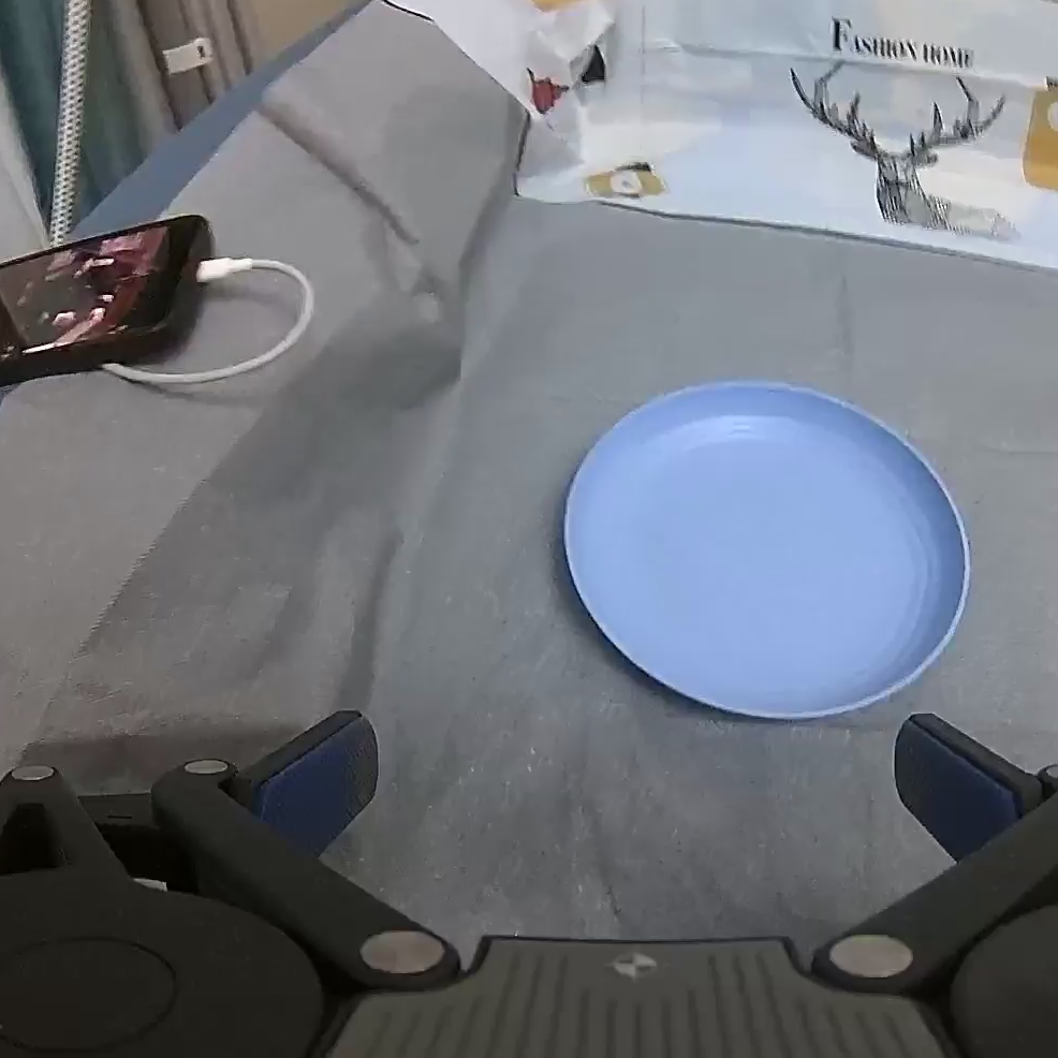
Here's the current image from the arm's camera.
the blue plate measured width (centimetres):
19.4
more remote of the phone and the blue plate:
blue plate
